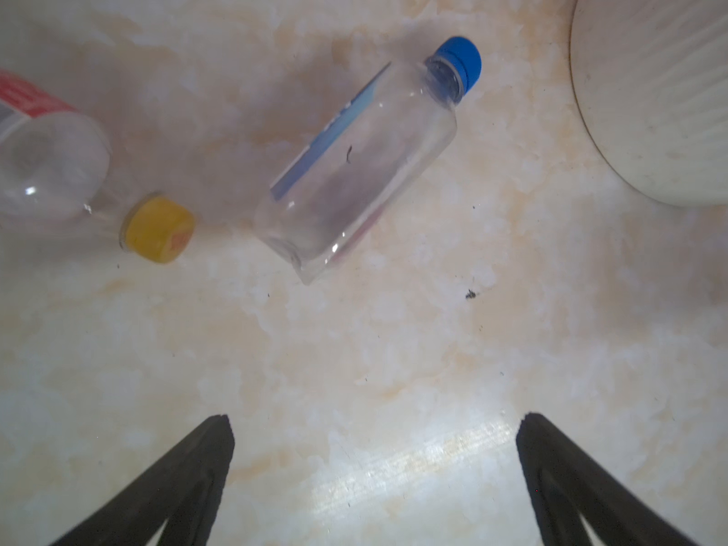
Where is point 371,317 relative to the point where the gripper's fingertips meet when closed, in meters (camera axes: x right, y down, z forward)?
(0.003, -0.019, 0.110)

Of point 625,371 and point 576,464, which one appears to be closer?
point 576,464

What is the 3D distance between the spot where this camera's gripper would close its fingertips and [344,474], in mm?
136

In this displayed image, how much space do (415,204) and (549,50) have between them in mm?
158

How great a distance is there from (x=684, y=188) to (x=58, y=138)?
38.0cm

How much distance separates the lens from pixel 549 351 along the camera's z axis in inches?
9.09

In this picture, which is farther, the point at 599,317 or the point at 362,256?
the point at 599,317

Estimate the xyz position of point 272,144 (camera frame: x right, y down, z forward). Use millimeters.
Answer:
(-58, -77, 193)

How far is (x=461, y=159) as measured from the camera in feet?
0.703

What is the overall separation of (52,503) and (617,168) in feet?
1.403

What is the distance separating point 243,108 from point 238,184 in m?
0.045

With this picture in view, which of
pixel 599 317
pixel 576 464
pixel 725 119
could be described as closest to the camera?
pixel 576 464

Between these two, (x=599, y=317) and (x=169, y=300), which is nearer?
(x=169, y=300)

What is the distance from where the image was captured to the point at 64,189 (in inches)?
5.42

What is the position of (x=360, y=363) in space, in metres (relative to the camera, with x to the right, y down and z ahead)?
(-0.002, 0.056, 0.207)

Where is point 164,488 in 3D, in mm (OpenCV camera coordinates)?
(-45, 45, 71)

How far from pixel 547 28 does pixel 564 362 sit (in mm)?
241

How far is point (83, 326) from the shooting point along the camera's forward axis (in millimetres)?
179

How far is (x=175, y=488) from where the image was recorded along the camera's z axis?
7.5cm

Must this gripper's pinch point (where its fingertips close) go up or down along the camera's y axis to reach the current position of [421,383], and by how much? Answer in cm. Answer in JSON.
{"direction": "down", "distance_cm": 2.5}

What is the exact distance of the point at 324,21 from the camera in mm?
195

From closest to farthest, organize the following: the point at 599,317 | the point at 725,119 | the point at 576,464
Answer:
the point at 576,464
the point at 725,119
the point at 599,317

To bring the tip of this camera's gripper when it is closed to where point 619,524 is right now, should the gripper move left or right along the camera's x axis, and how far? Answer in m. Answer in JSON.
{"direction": "right", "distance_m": 0.048}

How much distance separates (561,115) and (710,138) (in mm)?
86

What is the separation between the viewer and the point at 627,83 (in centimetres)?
19.7

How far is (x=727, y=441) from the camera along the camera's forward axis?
26.3 cm

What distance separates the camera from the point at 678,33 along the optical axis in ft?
0.539
